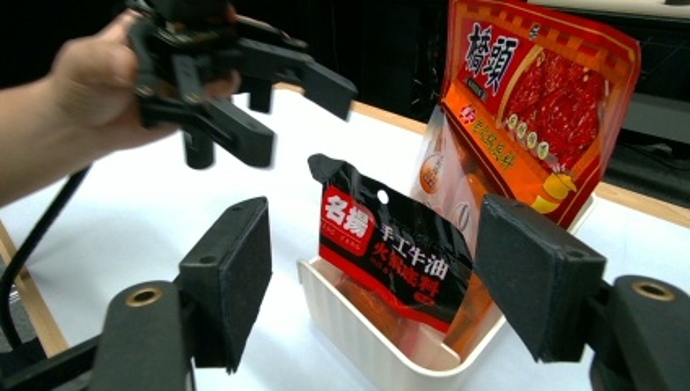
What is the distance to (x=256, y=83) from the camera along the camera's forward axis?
0.266 meters

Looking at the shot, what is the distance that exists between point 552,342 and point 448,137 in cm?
22.0

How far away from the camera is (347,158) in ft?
1.711

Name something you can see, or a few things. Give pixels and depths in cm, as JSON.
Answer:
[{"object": "sachet", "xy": [391, 245], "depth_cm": 20.0}, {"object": "pouch", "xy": [528, 105], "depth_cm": 18.9}]

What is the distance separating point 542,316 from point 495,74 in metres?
0.198

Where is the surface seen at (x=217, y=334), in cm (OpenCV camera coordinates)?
(-2.5, 2.8, 7.0)

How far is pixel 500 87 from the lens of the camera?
0.219 metres

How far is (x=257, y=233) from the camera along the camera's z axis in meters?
0.085

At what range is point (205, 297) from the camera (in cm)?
6.8

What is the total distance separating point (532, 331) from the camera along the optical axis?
7.2 cm

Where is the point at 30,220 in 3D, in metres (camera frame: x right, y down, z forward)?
(-0.375, 0.030, 0.419)

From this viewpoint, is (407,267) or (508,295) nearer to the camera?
(508,295)

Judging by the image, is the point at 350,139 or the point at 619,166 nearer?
the point at 350,139

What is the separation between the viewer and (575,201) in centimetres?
15.2

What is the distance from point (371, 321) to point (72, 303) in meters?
0.288

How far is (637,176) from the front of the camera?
1620 millimetres

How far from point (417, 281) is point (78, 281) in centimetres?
34.2

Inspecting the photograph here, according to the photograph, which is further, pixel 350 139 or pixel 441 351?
pixel 350 139
